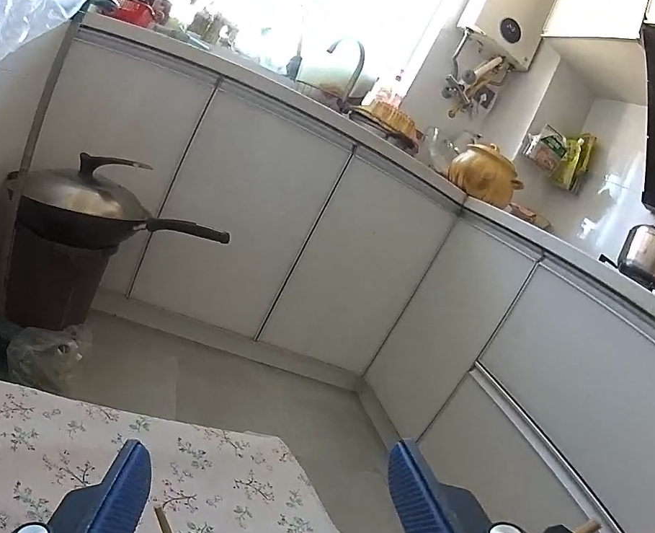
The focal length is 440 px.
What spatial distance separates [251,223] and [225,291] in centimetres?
21.2

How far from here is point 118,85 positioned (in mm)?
957

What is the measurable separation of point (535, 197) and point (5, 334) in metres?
1.83

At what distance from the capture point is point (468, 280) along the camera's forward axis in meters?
1.23

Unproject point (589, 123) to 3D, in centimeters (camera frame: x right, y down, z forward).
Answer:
(114.8, -66.1, 163.8)

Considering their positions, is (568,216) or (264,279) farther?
(568,216)

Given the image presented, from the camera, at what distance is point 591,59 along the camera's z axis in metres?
1.39

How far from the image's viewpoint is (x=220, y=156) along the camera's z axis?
1.10 meters

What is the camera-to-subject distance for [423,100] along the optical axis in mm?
1774

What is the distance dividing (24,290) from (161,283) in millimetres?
415

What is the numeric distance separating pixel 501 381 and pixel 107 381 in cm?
94.2

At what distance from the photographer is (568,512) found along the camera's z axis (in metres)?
0.68

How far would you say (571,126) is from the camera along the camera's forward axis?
1646 mm

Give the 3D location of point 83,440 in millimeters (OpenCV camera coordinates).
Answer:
(-269, 187, 412)

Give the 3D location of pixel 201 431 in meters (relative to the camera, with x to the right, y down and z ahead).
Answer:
(-0.164, 0.215, 0.538)

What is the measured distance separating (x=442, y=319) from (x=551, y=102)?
42.87 inches

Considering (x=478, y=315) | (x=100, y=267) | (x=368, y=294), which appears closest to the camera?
(x=100, y=267)

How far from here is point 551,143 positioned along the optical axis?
1.54 metres

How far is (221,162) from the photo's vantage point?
43.70 inches

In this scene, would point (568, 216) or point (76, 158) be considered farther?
point (568, 216)

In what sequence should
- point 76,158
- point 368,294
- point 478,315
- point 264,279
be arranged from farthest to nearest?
1. point 368,294
2. point 264,279
3. point 478,315
4. point 76,158

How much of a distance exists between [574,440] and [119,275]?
1.19 meters

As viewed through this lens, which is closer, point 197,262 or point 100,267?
point 100,267
